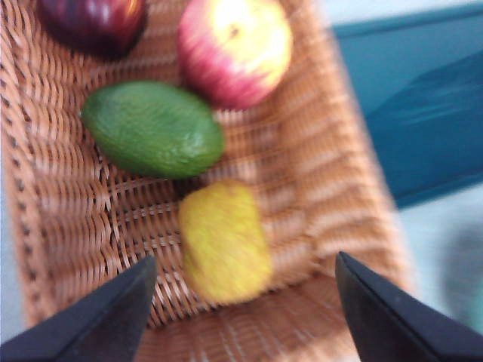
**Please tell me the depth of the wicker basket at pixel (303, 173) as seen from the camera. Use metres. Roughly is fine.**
That's 0.24 metres.

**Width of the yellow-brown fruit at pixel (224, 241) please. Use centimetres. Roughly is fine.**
5 centimetres or so.

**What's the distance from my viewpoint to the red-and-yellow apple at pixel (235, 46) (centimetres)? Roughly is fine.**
I'd estimate 19 centimetres.

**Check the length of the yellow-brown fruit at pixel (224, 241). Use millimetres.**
Probably 67 millimetres.

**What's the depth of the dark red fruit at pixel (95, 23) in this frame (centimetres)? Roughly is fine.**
Estimated at 20 centimetres.

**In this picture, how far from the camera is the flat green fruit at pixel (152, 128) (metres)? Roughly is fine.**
Estimated at 0.19 metres.

